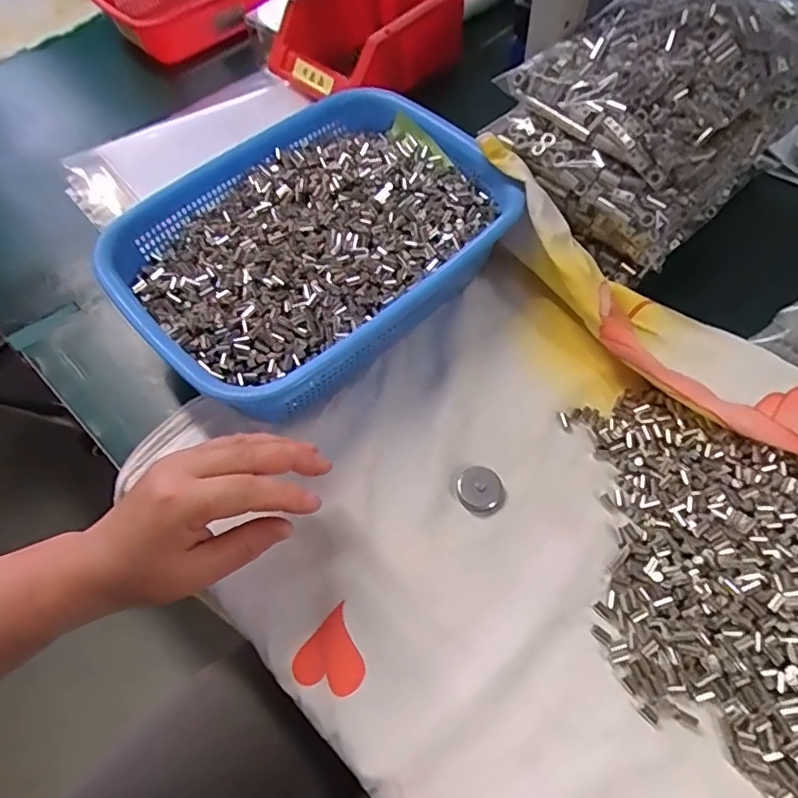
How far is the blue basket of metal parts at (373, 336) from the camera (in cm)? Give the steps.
Opposite edges: (163, 361), (453, 124)
Actual size ≈ 29.1 cm
Size in pixels = sqrt((453 - 163)^2 + (361 - 124)^2) = 375 px
Focal length ≈ 580 px
Distance = focal length * actual size / size in pixels = 580 * 29.1 / 375 = 45.0 cm
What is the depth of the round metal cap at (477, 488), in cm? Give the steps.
Opposite edges: (455, 490), (505, 490)
Actual size ≈ 3.3 cm
Size in pixels = 505 - 455 = 50 px
Distance = focal length * actual size / size in pixels = 580 * 3.3 / 50 = 38.3 cm
